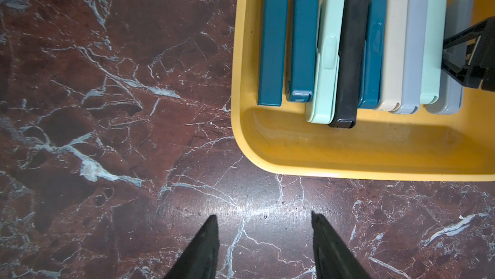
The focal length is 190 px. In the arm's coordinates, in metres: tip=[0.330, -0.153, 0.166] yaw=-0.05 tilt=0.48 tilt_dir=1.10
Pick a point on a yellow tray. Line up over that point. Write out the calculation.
Yellow tray: pixel (467, 146)
Going straight down, the gripper lands at: (241, 152)
Gap right in the picture ≈ 0.318 m
Gap up in the picture ≈ 0.001 m
Picture right, in the arm's axes = (cos(yaw), sin(yaw)) = (cos(-0.05), sin(-0.05)) = (0.999, -0.050)
Picture up, in the arm's axes = (-sin(yaw), cos(yaw)) = (0.050, 0.999)
Move = gap right · picture right + gap up · picture up = 0.318 · (0.999, -0.050) + 0.001 · (0.050, 0.999) = (0.318, -0.015) m
New position = tip + move = (0.330, -0.153) + (0.318, -0.015) = (0.648, -0.168) m
Distance to move = √(0.318² + (-0.015)²) = 0.318 m
Lined up already (within 0.02 m)? 0.318 ≥ 0.02, so no
